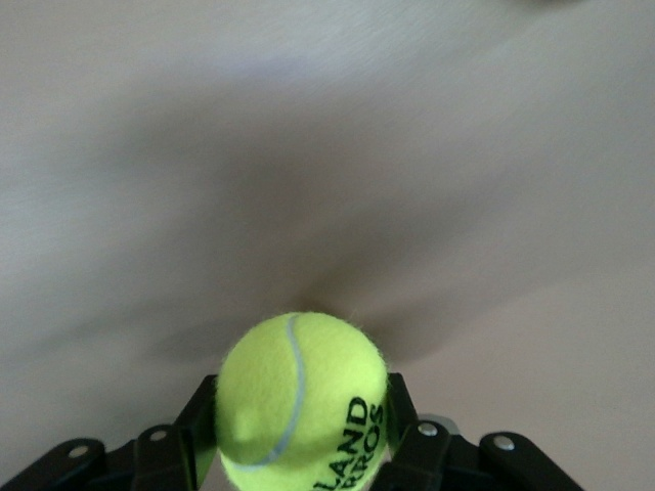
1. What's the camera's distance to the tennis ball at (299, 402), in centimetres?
12.3 cm
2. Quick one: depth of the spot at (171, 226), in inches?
6.7 in
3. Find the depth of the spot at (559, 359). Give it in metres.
0.209 m
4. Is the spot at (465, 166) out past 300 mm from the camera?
no
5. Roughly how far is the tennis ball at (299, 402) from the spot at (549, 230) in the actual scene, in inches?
5.4 in
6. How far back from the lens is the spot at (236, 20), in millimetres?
144 mm
